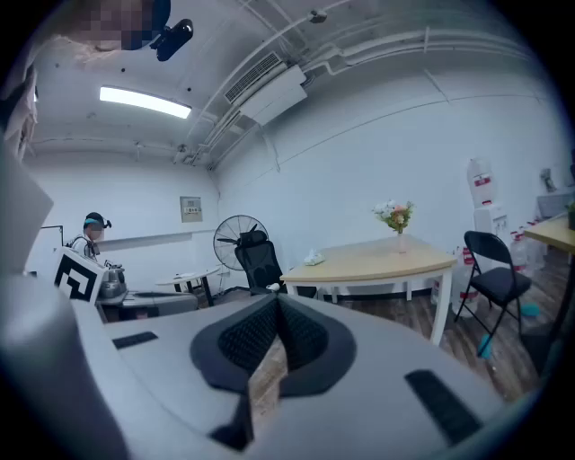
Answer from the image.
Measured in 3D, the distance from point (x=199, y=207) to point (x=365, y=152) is 3.1 m.
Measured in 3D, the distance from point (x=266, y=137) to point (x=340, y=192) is 1.5 m.
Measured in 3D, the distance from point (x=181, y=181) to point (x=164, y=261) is 1.6 m.
